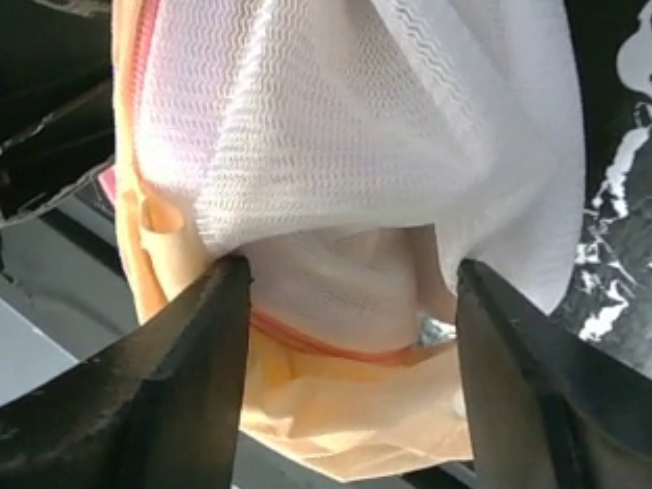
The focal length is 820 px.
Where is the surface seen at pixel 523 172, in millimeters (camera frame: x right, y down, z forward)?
(34, -12, 138)

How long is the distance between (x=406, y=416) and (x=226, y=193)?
58 mm

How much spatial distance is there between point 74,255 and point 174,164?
309 mm

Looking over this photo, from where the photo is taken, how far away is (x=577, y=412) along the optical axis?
0.08m

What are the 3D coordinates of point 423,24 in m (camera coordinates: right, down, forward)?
(0.015, -0.033, 0.120)

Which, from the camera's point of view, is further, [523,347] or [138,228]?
[138,228]

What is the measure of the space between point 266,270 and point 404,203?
0.03 m

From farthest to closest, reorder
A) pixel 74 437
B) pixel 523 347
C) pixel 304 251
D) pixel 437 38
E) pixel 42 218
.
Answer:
pixel 42 218 > pixel 304 251 > pixel 437 38 > pixel 523 347 > pixel 74 437

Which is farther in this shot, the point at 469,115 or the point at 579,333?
the point at 579,333

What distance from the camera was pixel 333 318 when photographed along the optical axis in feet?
0.50

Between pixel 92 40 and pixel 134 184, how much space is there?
63mm

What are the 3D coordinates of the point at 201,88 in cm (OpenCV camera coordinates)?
(-1.9, -2.4, 12.4)

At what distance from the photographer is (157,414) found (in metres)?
0.09

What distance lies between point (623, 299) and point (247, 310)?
10.5 cm

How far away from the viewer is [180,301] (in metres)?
0.12

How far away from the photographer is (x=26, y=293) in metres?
0.49

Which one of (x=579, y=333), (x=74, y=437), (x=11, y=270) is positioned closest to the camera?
(x=74, y=437)

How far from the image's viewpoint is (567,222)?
15.3 cm

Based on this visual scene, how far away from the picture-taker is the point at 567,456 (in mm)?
75

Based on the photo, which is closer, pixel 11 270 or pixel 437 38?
pixel 437 38

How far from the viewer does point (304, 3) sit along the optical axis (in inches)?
4.69

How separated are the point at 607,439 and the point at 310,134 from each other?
0.231 feet

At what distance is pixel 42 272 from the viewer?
46.1 cm
